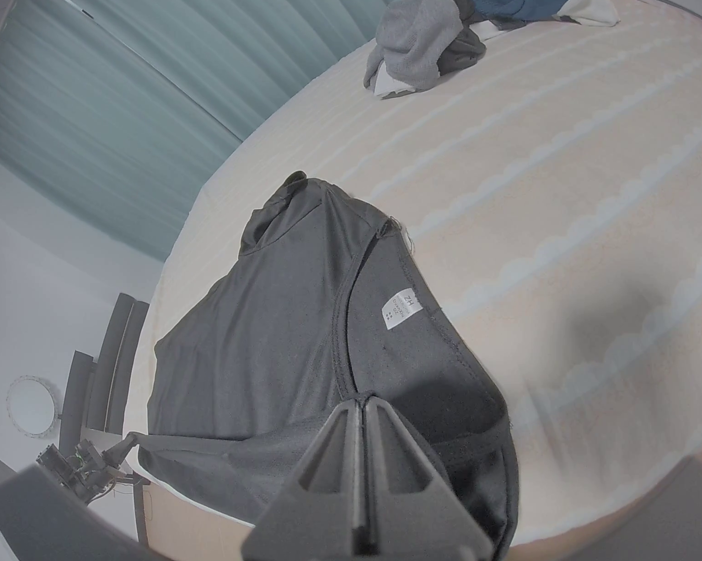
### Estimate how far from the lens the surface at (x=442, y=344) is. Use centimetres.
14.1 centimetres

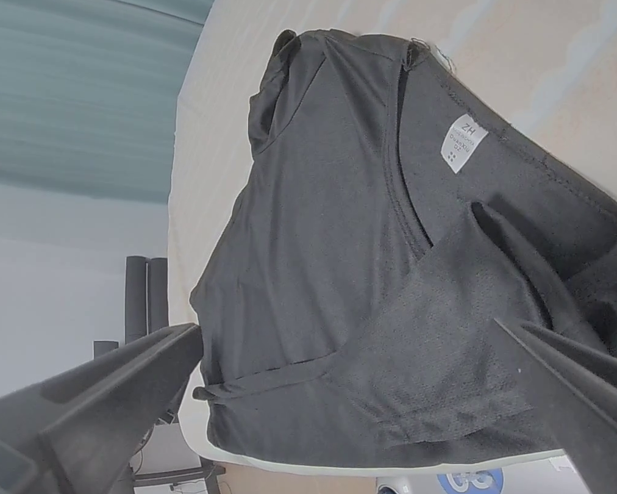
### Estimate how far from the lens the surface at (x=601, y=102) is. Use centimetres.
9.4 centimetres

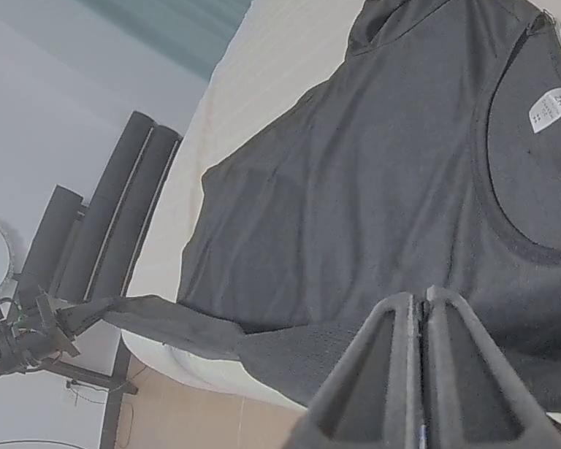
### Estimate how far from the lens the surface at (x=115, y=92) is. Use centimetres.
241.3 centimetres

